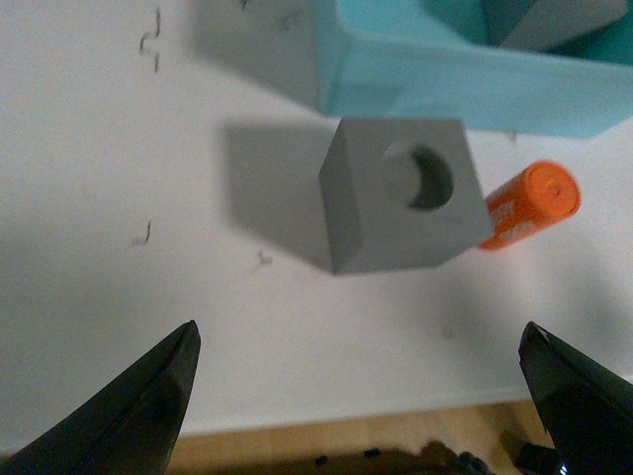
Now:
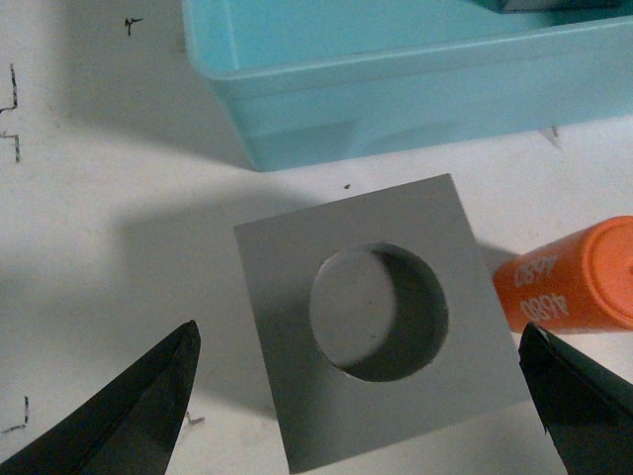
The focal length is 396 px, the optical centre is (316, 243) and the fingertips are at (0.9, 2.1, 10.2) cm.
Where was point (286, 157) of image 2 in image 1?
[352, 105]
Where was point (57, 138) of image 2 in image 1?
[186, 62]
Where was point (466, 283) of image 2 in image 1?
[465, 172]
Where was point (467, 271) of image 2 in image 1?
[466, 166]
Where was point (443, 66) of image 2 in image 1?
[466, 63]
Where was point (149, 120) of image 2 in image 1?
[252, 64]
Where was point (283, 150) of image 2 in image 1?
[351, 99]
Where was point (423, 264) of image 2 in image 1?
[442, 160]
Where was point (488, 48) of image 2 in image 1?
[495, 58]
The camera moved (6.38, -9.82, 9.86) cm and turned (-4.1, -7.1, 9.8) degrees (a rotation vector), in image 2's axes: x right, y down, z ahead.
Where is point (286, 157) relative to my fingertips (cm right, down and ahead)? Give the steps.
Same point in image 1: (352, 105)
Lens distortion: small
Corrected for the turn = (352, 105) rotated by (4.1, 7.1, -9.8) degrees = (376, 61)
Parallax in y = 61 - 157 = -96 px
Pixels from centre = 61 - 243 = -182 px
Depth = (focal length · move down - pixels from centre · move ahead) / parallax = (396 · (-9.82) - (-182) · 9.86) / (-96) = (-3888.72 - (-1794.52)) / (-96) = -2094.2 / (-96) = 21.8 cm
Right of the camera = (x - centre x) · depth / focal length = (286 - 316) · 21.8 / 396 = -1.7 cm
Down from the camera = (y - centre y) · depth / focal length = (157 - 243) · 21.8 / 396 = -4.7 cm
From the fingertips = (right, down, depth) - fingertips = (-1.7, -4.7, 21.8) - (0.9, 2.1, 10.2) = (-2.6, -6.8, 11.6) cm
Would the fingertips close on that exact spot? no
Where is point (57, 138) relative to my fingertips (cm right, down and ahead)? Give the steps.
Same point in image 1: (186, 62)
Lens distortion: small
Corrected for the turn = (186, 62) rotated by (4.1, 7.1, -9.8) degrees = (204, 55)
Parallax in x = 204 - 57 = 147 px
Pixels from centre = 204 - 316 = -112 px
Depth = (focal length · move right - pixels from centre · move ahead) / parallax = (396 · 6.38 - (-112) · 9.86) / 147 = (2526.48 - (-1104.32)) / 147 = 3630.8 / 147 = 24.7 cm
Right of the camera ≈ -16.3 cm
Down from the camera ≈ -6.7 cm
From the fingertips = (right, down, depth) - fingertips = (-16.3, -6.7, 24.7) - (0.9, 2.1, 10.2) = (-17.2, -8.8, 14.5) cm
Would the fingertips close on that exact spot? no
